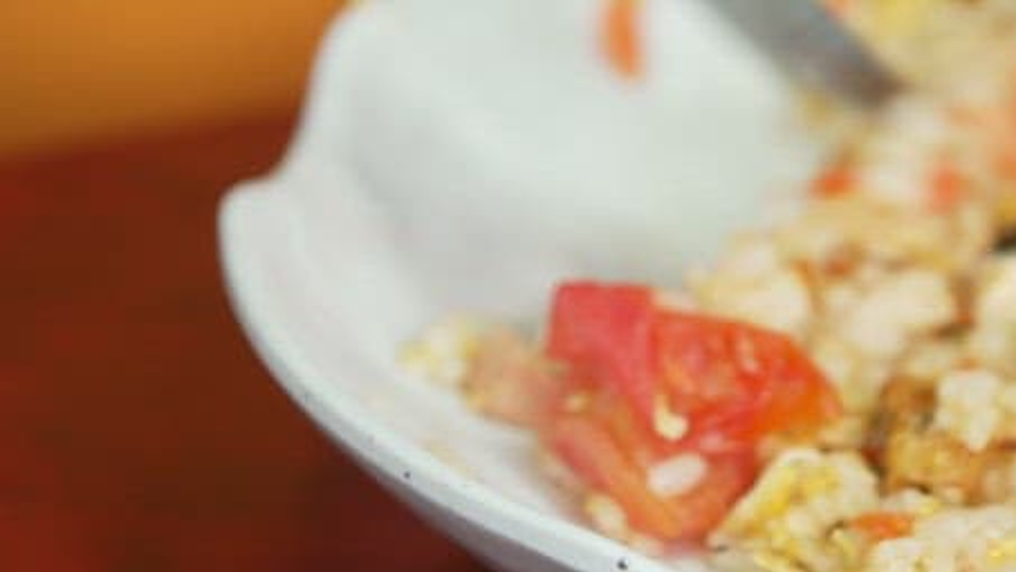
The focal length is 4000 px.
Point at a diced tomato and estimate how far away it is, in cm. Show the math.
Pixel: (671, 400)
Endpoints: (548, 353), (819, 425)
Span in the image = sqrt((819 - 548)**2 + (425 - 353)**2) = 280 px
Actual span ~ 3.4 cm
Distance = focal length * actual span / span in the image = 4000 * 3.4 / 280 = 48.6 cm
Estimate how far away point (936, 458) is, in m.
0.473
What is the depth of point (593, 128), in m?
0.573
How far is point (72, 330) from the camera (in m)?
0.557
